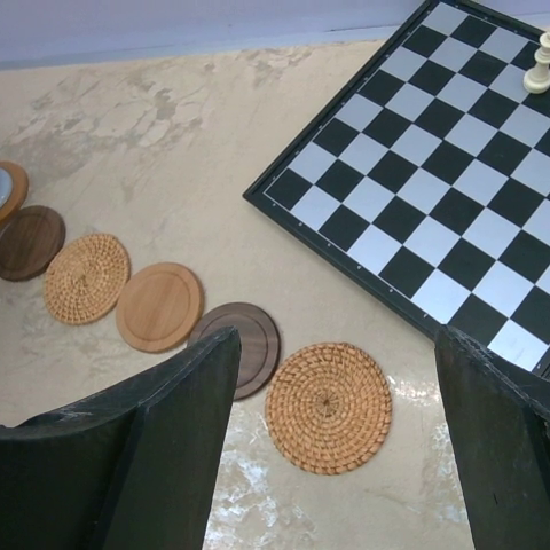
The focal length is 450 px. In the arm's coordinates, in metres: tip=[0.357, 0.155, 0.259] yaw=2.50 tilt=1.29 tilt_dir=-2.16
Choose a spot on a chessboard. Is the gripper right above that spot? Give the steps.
Chessboard: at (478, 172)
Where the gripper would land: (397, 417)
Error right in the picture ≈ 0.086 m
Error up in the picture ≈ 0.205 m
Picture right, in the arm's axes = (cos(yaw), sin(yaw)) = (cos(2.50), sin(2.50)) = (-0.801, 0.598)
Picture up, in the arm's axes = (-sin(yaw), cos(yaw)) = (-0.598, -0.801)
Move = error right * picture right + error up * picture up = 0.086 * (-0.801, 0.598) + 0.205 * (-0.598, -0.801) = (-0.191, -0.113) m
Target = tip + move = (0.357, 0.155) + (-0.191, -0.113) = (0.166, 0.042) m
Distance to move = sqrt((-0.191)^2 + (-0.113)^2) = 0.222 m
Lined up (within 0.02 m)? 0.222 >= 0.02, so no
